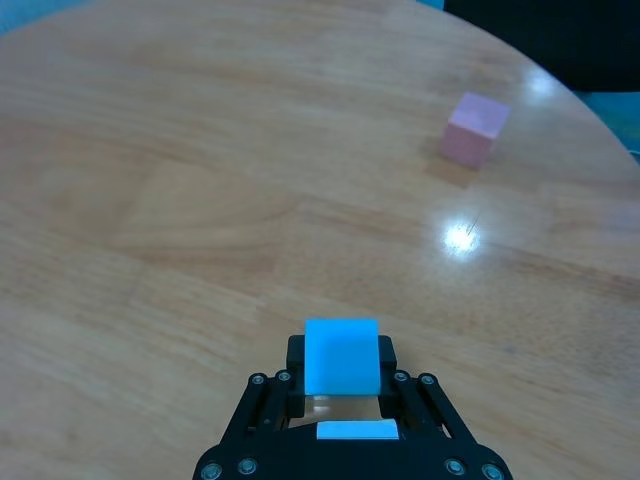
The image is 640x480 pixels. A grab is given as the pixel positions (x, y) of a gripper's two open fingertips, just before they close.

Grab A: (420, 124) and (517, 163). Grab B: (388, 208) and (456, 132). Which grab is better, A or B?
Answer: A

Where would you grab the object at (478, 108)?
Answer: [[432, 126], [507, 155]]

